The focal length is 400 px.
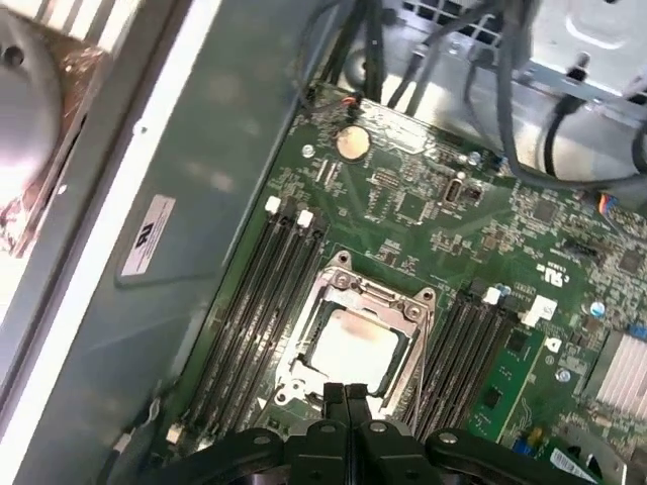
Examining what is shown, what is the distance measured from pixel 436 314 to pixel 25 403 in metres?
0.202

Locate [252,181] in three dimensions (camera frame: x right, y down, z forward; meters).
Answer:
(-0.039, -0.037, 0.229)

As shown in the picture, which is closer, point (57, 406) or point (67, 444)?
point (57, 406)

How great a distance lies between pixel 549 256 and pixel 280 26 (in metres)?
0.196

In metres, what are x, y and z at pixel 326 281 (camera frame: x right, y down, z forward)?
(0.003, 0.021, 0.244)

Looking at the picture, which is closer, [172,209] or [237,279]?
[172,209]

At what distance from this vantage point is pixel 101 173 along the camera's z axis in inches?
3.96

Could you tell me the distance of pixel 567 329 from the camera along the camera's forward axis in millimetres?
238

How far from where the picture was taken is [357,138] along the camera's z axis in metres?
0.240

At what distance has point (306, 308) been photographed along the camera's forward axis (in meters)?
0.245

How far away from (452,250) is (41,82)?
28.1 centimetres

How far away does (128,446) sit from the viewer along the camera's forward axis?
0.697 feet

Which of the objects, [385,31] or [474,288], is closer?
[474,288]

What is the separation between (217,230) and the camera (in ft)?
0.685

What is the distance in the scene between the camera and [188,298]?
21.0cm

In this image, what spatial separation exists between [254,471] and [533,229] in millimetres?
212

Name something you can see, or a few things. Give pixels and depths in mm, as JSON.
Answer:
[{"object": "cpu cover", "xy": [376, 294], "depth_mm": 238}]

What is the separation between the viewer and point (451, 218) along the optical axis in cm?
24.2
